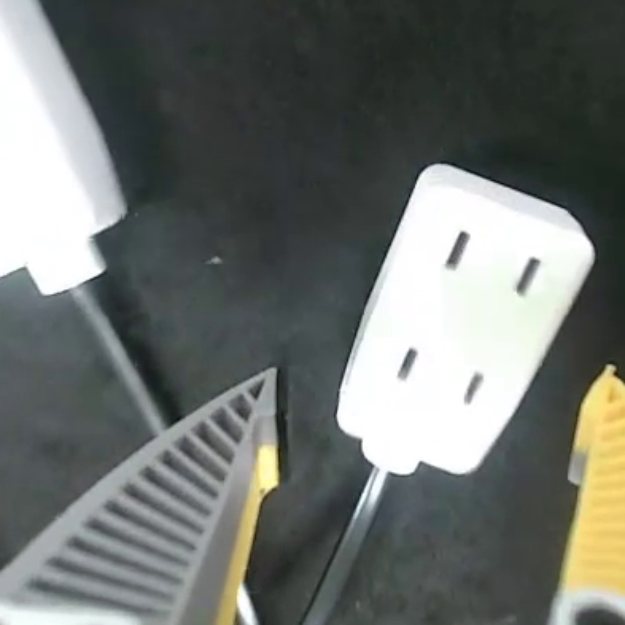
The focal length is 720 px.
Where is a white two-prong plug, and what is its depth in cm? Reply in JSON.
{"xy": [485, 269], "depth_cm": 11.9}
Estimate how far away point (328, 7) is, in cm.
13.1
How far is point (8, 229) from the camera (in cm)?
12.8
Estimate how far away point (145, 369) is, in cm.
15.3
